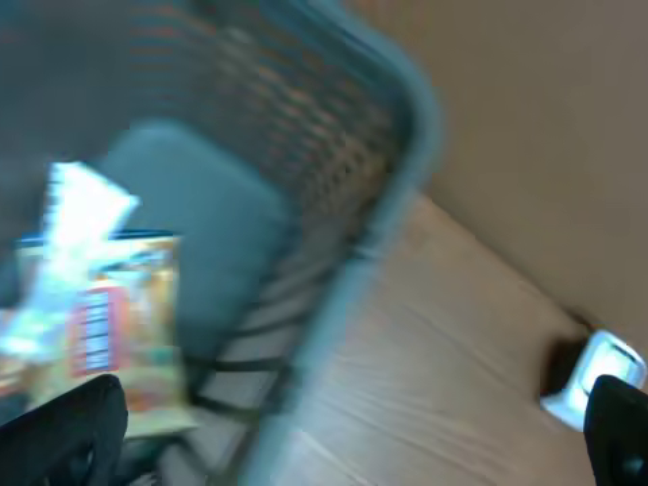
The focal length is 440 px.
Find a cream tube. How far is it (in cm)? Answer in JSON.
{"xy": [92, 207], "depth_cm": 42.6}
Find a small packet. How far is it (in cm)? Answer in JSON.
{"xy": [116, 339], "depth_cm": 41.8}
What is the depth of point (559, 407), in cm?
60.8
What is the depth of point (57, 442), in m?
0.076
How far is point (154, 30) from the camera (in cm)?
41.1
